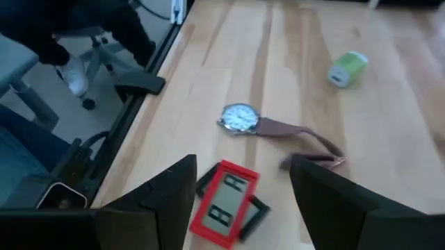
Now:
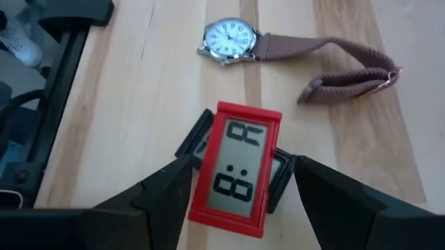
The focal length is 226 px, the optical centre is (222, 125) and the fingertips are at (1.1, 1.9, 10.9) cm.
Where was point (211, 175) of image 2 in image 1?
[208, 204]
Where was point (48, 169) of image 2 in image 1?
[102, 186]
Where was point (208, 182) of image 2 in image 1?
[205, 208]
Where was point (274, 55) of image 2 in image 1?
[268, 133]
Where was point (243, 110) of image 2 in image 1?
[235, 167]
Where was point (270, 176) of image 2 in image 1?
[245, 213]
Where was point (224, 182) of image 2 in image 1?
[215, 211]
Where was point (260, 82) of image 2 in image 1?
[256, 150]
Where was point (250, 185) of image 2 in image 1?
[231, 216]
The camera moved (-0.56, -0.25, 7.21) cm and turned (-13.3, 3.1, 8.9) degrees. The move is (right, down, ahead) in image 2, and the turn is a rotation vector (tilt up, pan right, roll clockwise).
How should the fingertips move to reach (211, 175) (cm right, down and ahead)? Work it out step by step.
Same point in image 1: (208, 204)
Lens distortion: small
Without the rotation = (208, 204) rotated by (13.3, -3.1, -8.9) degrees = (205, 151)
Disparity in y = 151 - 175 = -24 px
Pixels from centre = 151 - 125 = 26 px
Depth = (focal length * move down - pixels from centre * move ahead) / disparity = (226 * (-0.25) - 26 * 7.21) / (-24) = (-56.5 - 187.46) / (-24) = -243.96 / (-24) = 10.2 cm
Right of the camera = (x - centre x) * depth / focal length = (211 - 222) * 10.2 / 226 = -0.5 cm
Down from the camera = (y - centre y) * depth / focal length = (175 - 125) * 10.2 / 226 = 2.3 cm
Offset = (right, down, depth) - fingertips = (-0.5, 2.3, 10.2) - (1.1, 1.9, 10.9) = (-1.6, 0.4, -0.7) cm
Would the fingertips close on that exact spot? yes
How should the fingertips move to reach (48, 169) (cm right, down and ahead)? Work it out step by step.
Same point in image 1: (102, 186)
Lens distortion: small
Without the rotation = (102, 186) rotated by (13.3, -3.1, -8.9) degrees = (98, 152)
Disparity in x = 98 - 48 = 50 px
Pixels from centre = 98 - 222 = -124 px
Depth = (focal length * move right - pixels from centre * move ahead) / disparity = (226 * (-0.56) - (-124) * 7.21) / 50 = (-126.56 - (-894.04)) / 50 = 767.48 / 50 = 15.3 cm
Right of the camera = (x - centre x) * depth / focal length = (48 - 222) * 15.3 / 226 = -11.8 cm
Down from the camera = (y - centre y) * depth / focal length = (169 - 125) * 15.3 / 226 = 3.0 cm
Offset = (right, down, depth) - fingertips = (-11.8, 3.0, 15.3) - (1.1, 1.9, 10.9) = (-12.9, 1.1, 4.4) cm
Would the fingertips close on that exact spot? no
